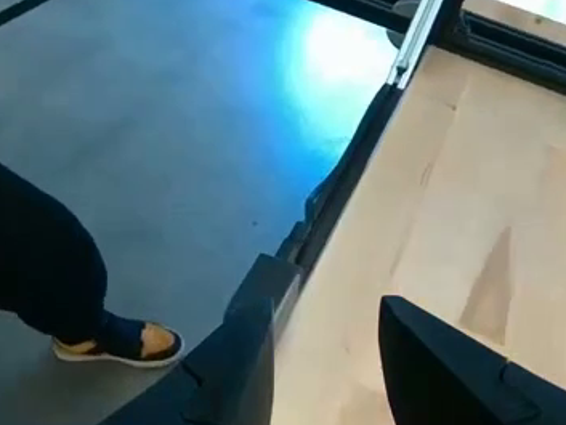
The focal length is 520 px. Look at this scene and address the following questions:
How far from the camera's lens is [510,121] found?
0.512m

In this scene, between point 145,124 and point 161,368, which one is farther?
point 145,124

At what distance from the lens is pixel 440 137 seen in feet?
1.558

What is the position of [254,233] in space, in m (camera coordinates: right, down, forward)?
(-0.080, 0.058, 1.449)

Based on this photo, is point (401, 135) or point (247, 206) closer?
point (401, 135)

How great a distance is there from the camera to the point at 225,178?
5.168 feet

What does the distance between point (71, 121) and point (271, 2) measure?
46.20 inches

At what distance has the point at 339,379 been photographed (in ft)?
0.986

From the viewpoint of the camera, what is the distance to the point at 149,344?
1138mm

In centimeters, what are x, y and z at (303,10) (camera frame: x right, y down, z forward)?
(9.4, -91.1, 237.0)

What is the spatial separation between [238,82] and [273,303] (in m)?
1.743

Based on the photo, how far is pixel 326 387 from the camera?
29.5 cm

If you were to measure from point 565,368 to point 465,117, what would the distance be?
0.848 ft

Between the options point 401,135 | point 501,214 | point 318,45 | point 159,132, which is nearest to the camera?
point 501,214

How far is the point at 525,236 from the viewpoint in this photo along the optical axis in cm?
40.7

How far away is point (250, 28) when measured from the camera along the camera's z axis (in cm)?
219.9

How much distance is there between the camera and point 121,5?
7.044 feet

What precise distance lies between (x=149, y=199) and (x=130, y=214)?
7.4cm

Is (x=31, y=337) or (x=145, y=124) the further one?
(x=145, y=124)

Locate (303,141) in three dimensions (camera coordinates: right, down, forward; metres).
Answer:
(0.070, -0.235, 1.751)

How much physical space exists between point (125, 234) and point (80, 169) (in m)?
0.279

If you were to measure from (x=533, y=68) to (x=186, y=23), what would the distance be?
71.34 inches

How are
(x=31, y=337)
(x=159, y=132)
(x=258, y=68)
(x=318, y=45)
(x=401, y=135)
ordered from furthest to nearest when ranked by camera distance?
1. (x=318, y=45)
2. (x=258, y=68)
3. (x=159, y=132)
4. (x=31, y=337)
5. (x=401, y=135)
